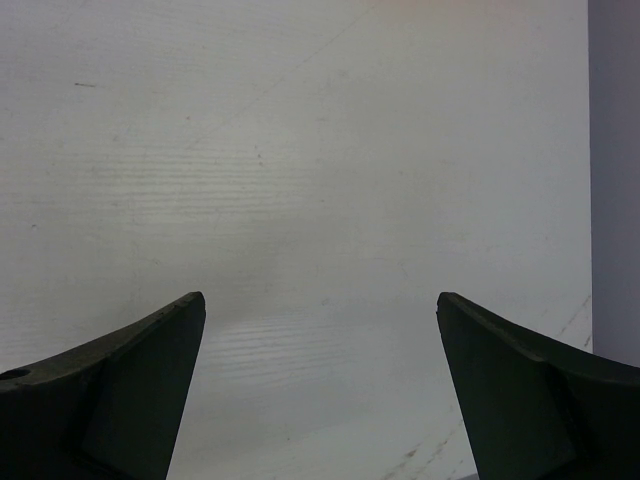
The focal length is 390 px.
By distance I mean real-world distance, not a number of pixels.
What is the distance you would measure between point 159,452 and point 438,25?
0.303m

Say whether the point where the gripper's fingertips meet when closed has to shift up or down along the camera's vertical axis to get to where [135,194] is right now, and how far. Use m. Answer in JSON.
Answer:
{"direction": "up", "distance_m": 0.045}

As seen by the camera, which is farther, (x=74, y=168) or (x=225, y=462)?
(x=225, y=462)

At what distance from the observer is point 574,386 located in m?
0.069

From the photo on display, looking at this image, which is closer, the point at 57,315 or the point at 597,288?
the point at 57,315

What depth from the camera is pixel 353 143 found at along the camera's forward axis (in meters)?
0.255

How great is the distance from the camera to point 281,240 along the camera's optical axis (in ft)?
0.777

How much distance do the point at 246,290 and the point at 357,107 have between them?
5.36 inches

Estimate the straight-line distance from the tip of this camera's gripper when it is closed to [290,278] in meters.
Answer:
0.093

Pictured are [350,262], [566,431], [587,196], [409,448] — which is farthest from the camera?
[587,196]

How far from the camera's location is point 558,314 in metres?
0.332

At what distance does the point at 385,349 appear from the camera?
0.873 ft

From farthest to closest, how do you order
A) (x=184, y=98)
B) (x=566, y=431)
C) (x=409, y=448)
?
(x=409, y=448) → (x=184, y=98) → (x=566, y=431)

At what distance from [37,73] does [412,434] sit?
30.8cm

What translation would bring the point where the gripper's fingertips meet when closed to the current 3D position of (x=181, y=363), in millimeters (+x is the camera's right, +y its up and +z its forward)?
(-45, -19, -26)

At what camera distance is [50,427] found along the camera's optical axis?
0.065 metres

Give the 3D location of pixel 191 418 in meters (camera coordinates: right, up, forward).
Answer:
(-0.076, -0.096, 0.219)

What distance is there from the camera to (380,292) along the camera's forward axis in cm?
26.4

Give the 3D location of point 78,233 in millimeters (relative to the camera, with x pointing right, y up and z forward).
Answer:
(-126, 6, 196)

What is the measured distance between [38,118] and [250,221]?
114mm

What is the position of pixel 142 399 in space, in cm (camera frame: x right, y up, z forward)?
(-4.6, -3.8, 9.7)

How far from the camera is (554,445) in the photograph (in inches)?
2.96

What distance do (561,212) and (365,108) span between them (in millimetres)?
198

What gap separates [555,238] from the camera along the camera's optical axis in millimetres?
329

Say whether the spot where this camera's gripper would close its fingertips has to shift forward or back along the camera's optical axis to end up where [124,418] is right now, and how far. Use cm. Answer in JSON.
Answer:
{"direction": "back", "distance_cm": 6.1}

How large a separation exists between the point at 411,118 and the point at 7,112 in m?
0.228

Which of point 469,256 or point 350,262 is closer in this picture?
point 350,262
